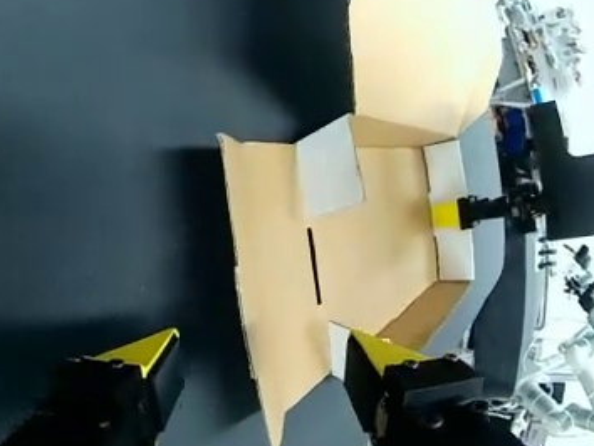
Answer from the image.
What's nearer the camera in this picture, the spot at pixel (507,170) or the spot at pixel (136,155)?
spot at pixel (136,155)

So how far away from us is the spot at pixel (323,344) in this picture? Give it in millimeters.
199

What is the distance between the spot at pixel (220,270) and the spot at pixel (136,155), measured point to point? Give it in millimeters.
62

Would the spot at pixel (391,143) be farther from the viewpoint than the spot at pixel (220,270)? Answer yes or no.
yes

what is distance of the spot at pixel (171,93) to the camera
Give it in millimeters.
138

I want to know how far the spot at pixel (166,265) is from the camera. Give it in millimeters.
135

